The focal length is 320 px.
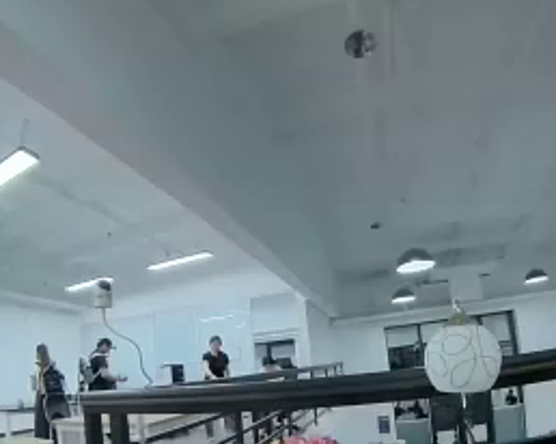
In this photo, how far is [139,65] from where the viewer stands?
5.746 feet

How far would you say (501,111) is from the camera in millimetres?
3154

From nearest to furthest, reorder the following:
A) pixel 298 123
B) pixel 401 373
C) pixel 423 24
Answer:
pixel 401 373 → pixel 423 24 → pixel 298 123

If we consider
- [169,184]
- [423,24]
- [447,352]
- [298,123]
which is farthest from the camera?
[298,123]

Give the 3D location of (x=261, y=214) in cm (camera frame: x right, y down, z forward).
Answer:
(-14.8, -7.2, 305.4)

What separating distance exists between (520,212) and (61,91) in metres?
5.994

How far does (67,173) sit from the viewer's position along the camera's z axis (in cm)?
358.6

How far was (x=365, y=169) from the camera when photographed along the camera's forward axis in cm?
399.8

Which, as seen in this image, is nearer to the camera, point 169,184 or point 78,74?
point 78,74

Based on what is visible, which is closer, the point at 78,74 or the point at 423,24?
the point at 78,74

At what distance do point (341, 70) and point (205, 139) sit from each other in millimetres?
1398

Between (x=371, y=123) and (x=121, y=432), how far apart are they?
3.424 metres

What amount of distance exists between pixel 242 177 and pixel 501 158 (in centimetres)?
329.2

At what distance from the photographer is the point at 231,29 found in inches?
97.87

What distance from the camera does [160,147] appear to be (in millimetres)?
1845

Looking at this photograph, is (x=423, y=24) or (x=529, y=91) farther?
(x=529, y=91)

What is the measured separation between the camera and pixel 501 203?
461.1cm

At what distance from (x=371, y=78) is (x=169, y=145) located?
198.5cm

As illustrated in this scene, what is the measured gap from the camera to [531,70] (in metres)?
2.660

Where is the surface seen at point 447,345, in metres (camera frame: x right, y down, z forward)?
(0.267, 0.183, 0.446)

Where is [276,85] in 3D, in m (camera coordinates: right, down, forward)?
(-0.016, -1.227, 2.978)

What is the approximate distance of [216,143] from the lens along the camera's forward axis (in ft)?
8.005

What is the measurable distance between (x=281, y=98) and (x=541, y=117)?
9.355 ft
